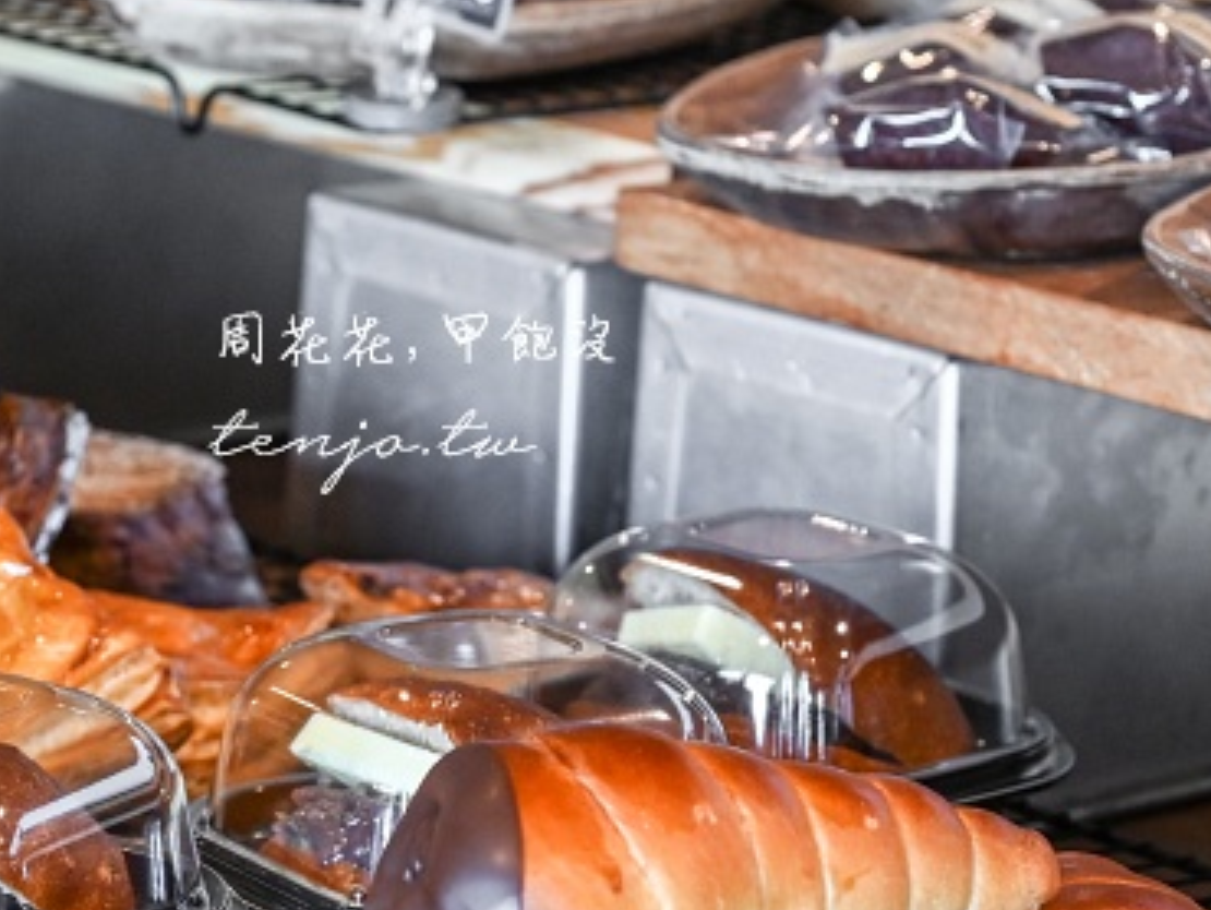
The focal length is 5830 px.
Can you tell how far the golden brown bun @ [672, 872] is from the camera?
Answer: The golden brown bun @ [672, 872] sits about 140.8 cm away.
